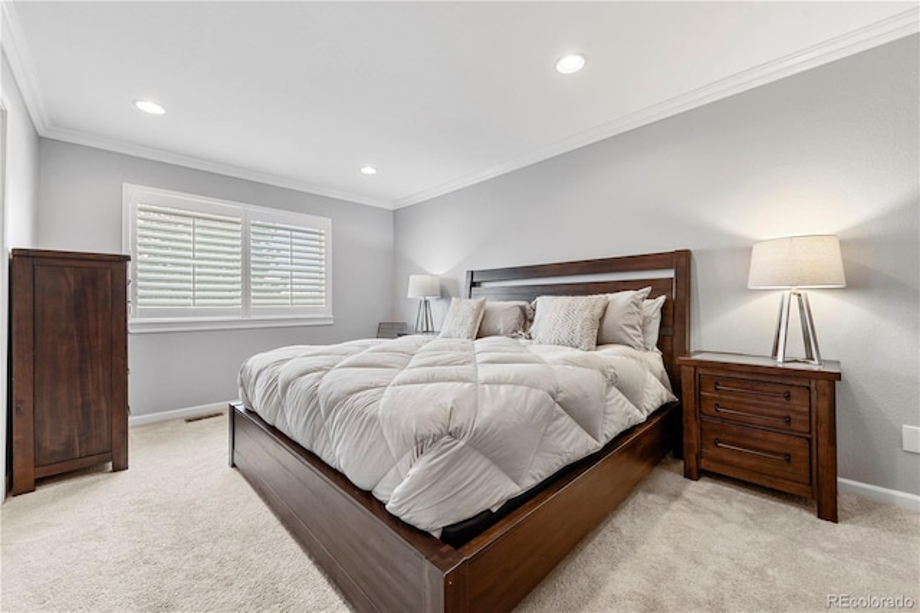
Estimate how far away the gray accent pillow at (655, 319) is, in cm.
259.6
